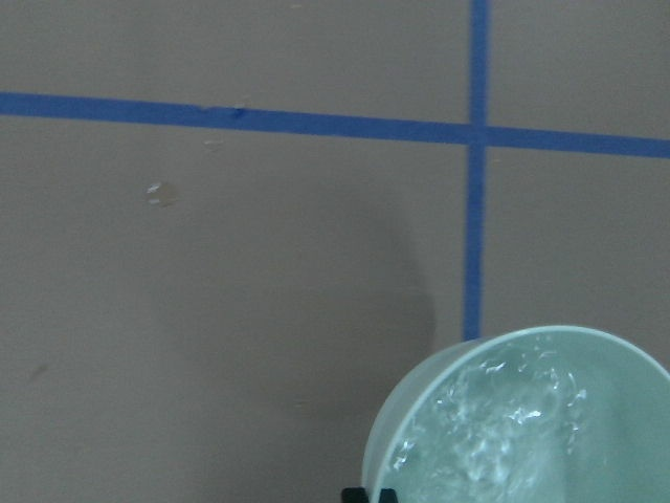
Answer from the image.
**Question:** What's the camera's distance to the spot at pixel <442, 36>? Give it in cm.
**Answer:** 24 cm

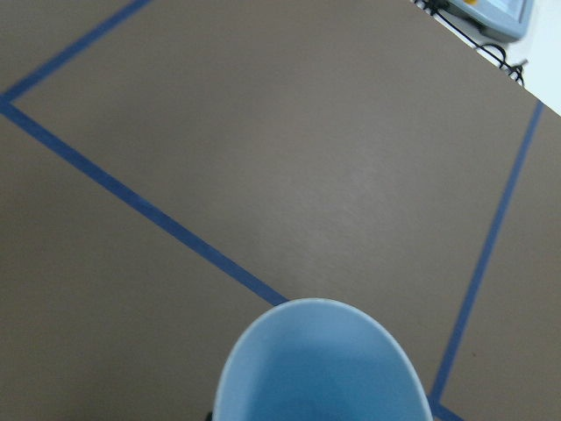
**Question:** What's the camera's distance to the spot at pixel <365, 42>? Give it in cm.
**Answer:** 43 cm

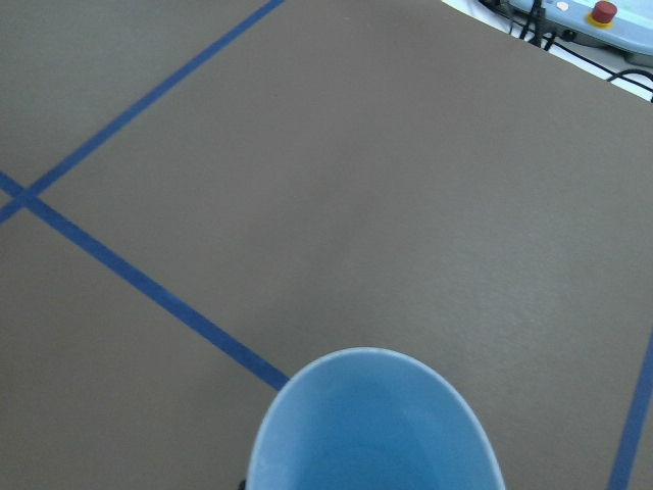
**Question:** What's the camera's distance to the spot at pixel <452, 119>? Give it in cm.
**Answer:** 39 cm

